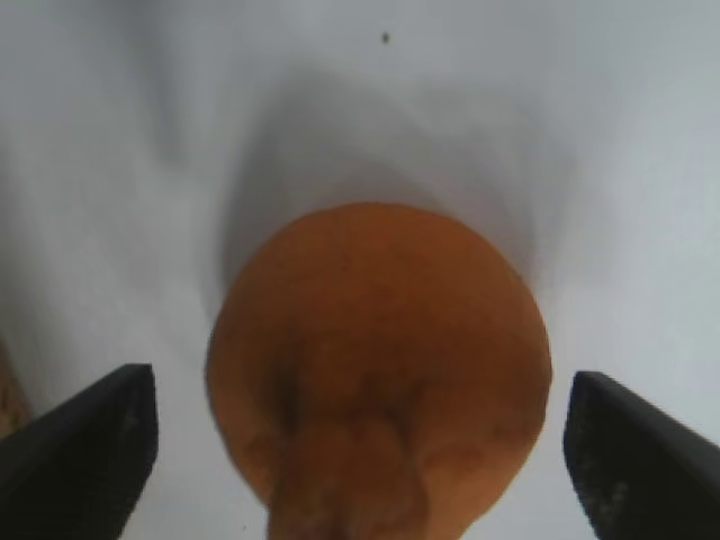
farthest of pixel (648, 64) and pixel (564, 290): pixel (564, 290)
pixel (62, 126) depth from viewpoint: 0.14 m
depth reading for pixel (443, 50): 0.13 m
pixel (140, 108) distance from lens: 0.14 m
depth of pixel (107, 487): 0.10 m
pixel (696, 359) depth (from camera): 0.14 m
